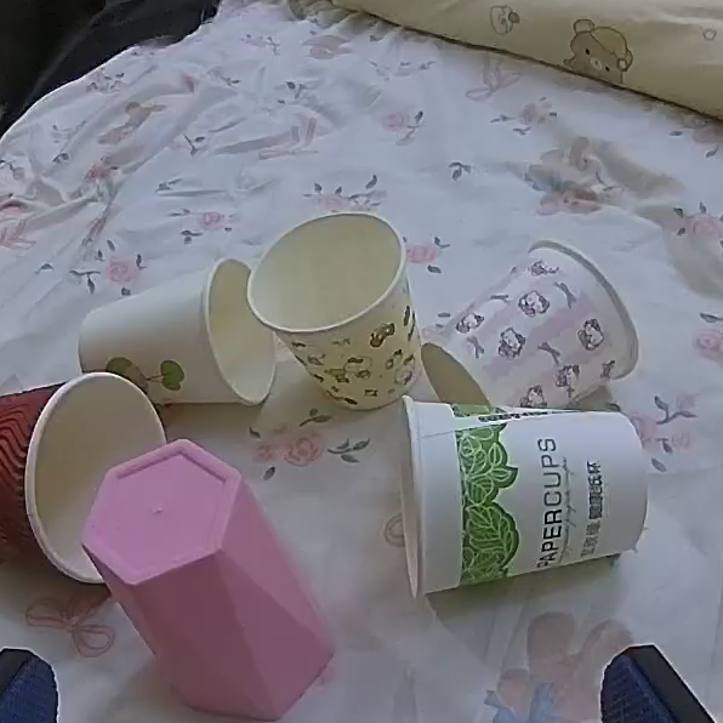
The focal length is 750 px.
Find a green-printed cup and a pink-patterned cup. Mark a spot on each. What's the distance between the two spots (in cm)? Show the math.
Green-printed cup: at (529, 496), depth ≈ 23.5 cm
Pink-patterned cup: at (553, 332), depth ≈ 27.8 cm
Gap in the image plane ≈ 6.5 cm
Depth gap = 27.8 - 23.5 = 4.3 cm
Straight-line distance = √(gap in the image plane² + depth gap²) = √(6.5² + 4.3²) = 7.8 cm
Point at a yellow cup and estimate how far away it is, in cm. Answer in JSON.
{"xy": [341, 314], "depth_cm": 30.2}
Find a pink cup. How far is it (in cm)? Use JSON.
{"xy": [214, 593], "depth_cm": 21.1}
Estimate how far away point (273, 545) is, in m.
0.233
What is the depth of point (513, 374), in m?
0.278
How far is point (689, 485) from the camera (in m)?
0.281
